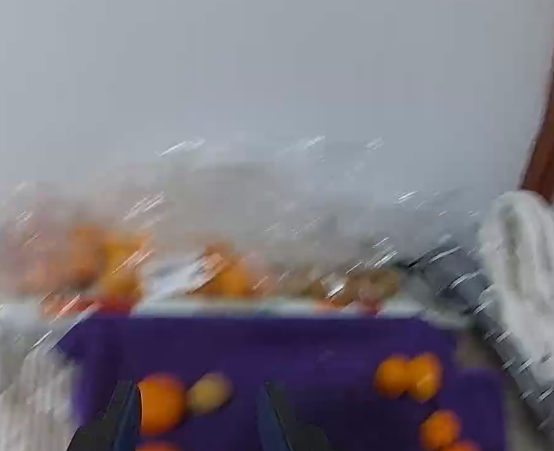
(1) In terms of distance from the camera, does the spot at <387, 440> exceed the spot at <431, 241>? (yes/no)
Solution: No
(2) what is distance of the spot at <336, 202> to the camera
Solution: About 40.7 centimeters
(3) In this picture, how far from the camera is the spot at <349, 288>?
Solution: About 41.1 centimeters
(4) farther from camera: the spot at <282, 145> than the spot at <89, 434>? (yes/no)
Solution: Yes
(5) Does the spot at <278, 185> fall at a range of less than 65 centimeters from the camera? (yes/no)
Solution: Yes
